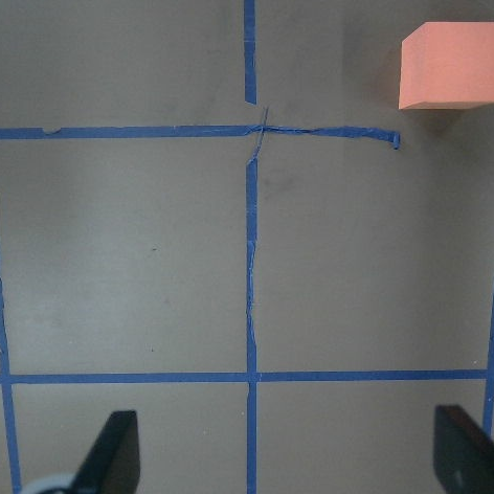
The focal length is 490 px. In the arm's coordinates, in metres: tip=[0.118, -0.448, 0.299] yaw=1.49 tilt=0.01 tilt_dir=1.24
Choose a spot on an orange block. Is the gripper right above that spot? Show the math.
Orange block: pixel (451, 63)
Going straight down, the gripper lands at: (259, 271)
Offset right in the picture ≈ 0.151 m
Offset up in the picture ≈ 0.170 m
Picture right, in the arm's axes = (cos(yaw), sin(yaw)) = (cos(1.49), sin(1.49)) = (0.081, 0.997)
Picture up, in the arm's axes = (-sin(yaw), cos(yaw)) = (-0.997, 0.081)
Move = offset right * picture right + offset up * picture up = 0.151 * (0.081, 0.997) + 0.170 * (-0.997, 0.081) = (-0.157, 0.164) m
Goal = tip + move = (0.118, -0.448) + (-0.157, 0.164) = (-0.039, -0.284) m
Distance to move = sqrt((-0.157)^2 + 0.164^2) = 0.227 m
Lined up (within 0.02 m)? 0.227 >= 0.02, so no
